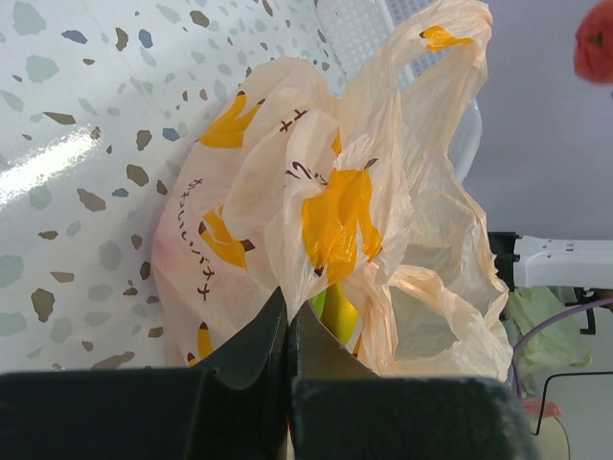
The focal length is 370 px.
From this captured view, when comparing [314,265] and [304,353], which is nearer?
[304,353]

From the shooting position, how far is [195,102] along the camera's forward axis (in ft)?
1.109

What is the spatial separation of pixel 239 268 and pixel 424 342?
14.4cm

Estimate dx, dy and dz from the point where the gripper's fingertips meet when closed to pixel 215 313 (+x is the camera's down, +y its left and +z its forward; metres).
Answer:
(0.021, 0.046, 0.062)

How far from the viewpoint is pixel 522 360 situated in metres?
1.049

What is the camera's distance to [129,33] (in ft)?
0.981

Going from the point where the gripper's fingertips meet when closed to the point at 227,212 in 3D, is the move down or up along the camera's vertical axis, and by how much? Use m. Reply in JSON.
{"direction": "up", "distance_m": 0.036}

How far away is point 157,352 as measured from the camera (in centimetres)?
28.0

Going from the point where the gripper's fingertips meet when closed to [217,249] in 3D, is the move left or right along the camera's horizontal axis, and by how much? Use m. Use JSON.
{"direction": "left", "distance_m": 0.046}

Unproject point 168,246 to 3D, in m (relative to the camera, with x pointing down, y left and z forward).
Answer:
(0.009, 0.099, 0.254)

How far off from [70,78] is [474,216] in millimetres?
336

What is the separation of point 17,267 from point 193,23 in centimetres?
26.1

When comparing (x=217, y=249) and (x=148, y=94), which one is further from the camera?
(x=148, y=94)

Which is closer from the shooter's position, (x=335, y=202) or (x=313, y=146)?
(x=335, y=202)

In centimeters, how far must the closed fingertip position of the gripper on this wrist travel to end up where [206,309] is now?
9.0

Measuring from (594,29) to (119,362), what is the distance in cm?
42.7

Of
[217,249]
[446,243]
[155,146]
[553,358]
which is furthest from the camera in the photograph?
[553,358]

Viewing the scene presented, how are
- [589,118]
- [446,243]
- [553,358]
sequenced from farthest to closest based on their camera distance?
[553,358]
[589,118]
[446,243]

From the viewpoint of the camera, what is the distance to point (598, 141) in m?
0.663

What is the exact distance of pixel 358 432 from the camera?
0.101ft

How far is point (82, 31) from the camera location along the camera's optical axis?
0.271 m

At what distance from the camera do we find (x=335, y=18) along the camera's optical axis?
49.3cm

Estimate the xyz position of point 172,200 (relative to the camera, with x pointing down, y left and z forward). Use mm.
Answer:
(-23, 101, 269)

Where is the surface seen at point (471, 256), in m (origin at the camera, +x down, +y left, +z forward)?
(0.021, -0.142, 0.331)

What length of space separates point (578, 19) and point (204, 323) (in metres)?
0.707

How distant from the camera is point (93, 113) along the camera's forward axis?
269 mm

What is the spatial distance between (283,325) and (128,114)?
0.842ft
